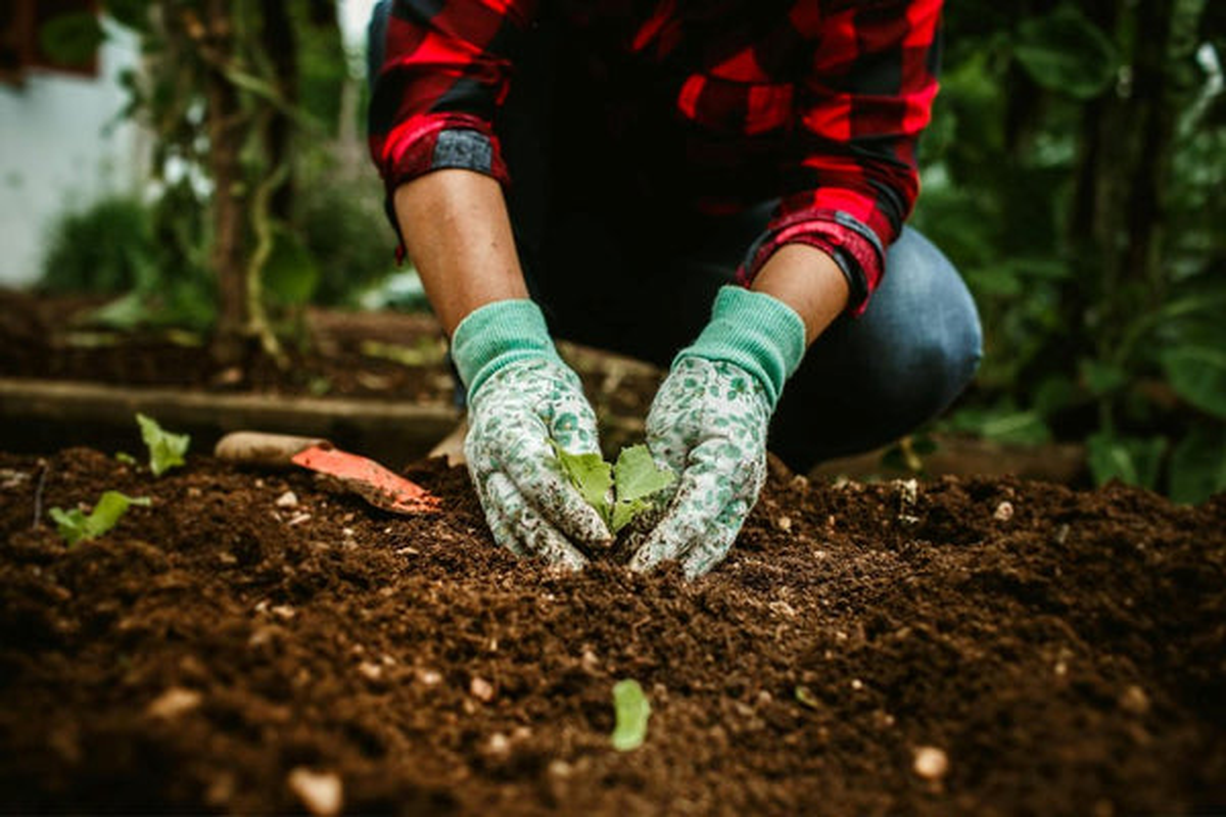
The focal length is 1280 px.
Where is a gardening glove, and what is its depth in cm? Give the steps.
Pixel: (718, 427)
Opposite edges: (685, 574), (759, 293)
Apparent size = sqrt((759 - 685)^2 + (574 - 293)^2) = 291 px
Real size ≈ 21.0 cm
Distance = focal length * real size / apparent size = 1280 * 21.0 / 291 = 92.4 cm
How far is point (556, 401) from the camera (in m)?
0.927
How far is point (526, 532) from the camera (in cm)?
87.6
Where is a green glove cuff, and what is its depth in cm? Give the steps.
Pixel: (752, 338)
Opposite edges: (712, 317), (799, 360)
Apparent size = sqrt((799 - 712)^2 + (360 - 317)^2) = 97 px
Real size ≈ 7.3 cm
Distance = focal length * real size / apparent size = 1280 * 7.3 / 97 = 96.3 cm
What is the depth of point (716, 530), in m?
0.892
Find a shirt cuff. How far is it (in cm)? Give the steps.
Pixel: (830, 242)
Opposite edges: (759, 237), (883, 260)
Apparent size = sqrt((883 - 759)^2 + (260 - 237)^2) = 126 px
Real size ≈ 9.9 cm
Distance = focal length * real size / apparent size = 1280 * 9.9 / 126 = 100.6 cm
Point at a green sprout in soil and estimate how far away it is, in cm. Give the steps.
Pixel: (616, 483)
Opposite edges: (562, 466), (667, 487)
Apparent size = sqrt((667 - 562)^2 + (487 - 466)^2) = 107 px
Real size ≈ 7.1 cm
Distance = focal length * real size / apparent size = 1280 * 7.1 / 107 = 84.9 cm
